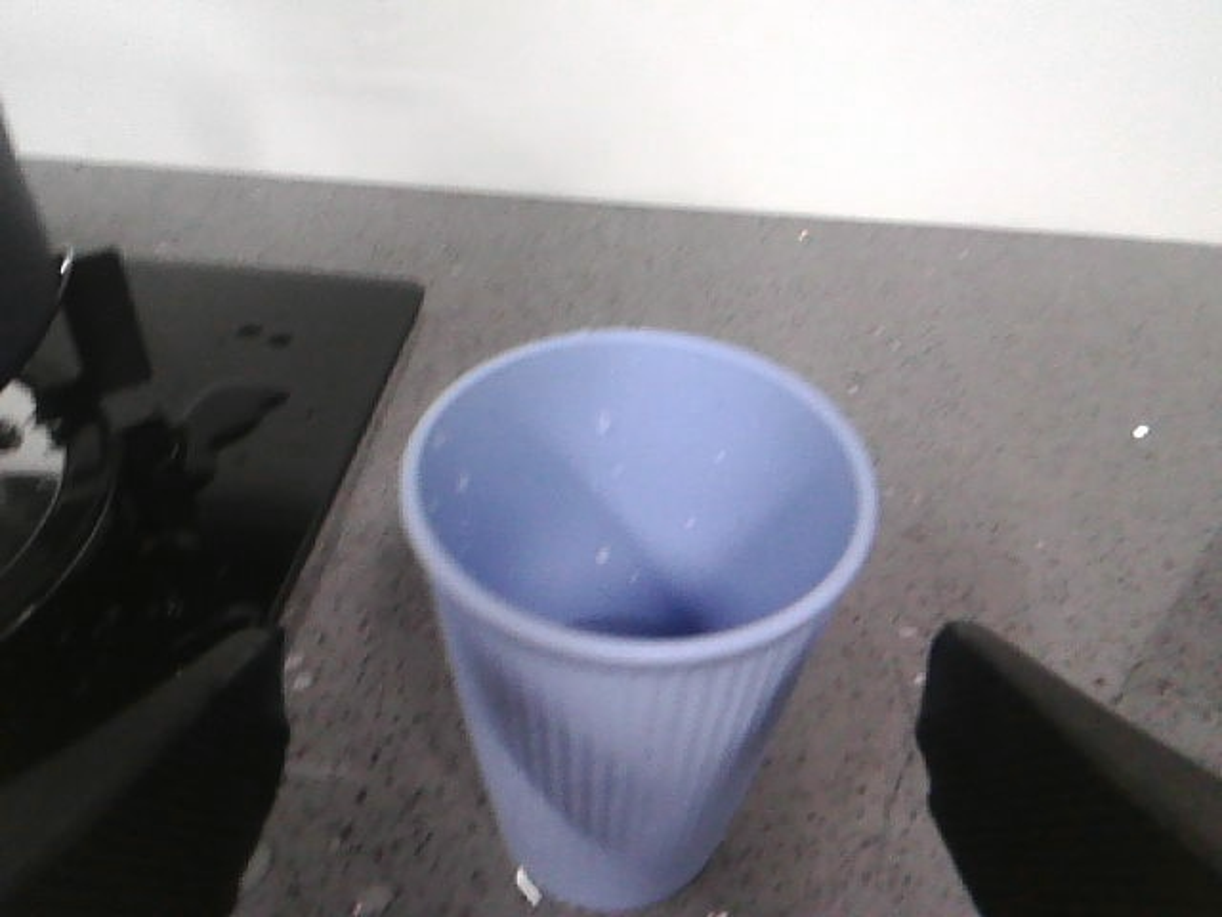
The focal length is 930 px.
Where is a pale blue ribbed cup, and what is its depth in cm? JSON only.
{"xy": [638, 507], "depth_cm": 22.0}
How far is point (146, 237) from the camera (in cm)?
42.8
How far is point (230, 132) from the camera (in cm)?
46.9
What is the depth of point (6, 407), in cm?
31.0
